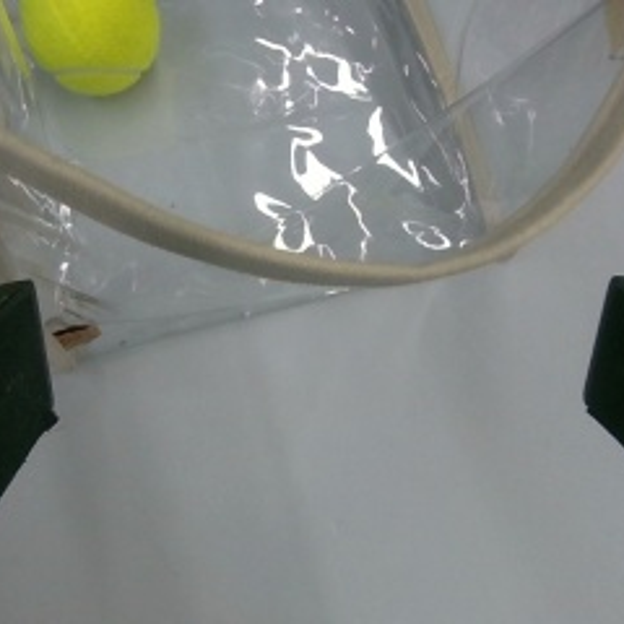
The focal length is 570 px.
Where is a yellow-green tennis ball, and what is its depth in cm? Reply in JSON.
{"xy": [92, 37], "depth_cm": 26.5}
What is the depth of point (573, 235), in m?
0.317
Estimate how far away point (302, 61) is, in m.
0.324
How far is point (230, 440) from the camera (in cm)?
29.2
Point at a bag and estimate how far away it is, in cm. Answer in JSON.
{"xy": [349, 144], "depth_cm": 31.8}
